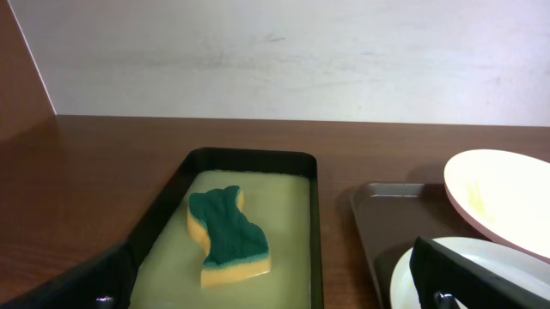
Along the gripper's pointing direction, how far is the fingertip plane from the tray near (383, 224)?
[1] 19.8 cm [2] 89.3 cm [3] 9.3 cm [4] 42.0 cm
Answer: [1]
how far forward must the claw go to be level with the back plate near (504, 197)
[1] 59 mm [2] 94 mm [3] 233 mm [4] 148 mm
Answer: [3]
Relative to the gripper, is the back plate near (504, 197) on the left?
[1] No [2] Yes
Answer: [1]
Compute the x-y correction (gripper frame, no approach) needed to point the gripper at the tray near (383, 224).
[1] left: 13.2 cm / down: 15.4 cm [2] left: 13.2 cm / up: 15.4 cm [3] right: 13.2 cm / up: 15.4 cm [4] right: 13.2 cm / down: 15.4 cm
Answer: [4]
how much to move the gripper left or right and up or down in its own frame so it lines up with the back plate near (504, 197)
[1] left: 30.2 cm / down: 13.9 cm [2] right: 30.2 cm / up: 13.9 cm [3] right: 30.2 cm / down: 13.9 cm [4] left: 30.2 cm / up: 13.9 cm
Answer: [3]
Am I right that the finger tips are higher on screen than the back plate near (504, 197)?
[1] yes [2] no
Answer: [2]
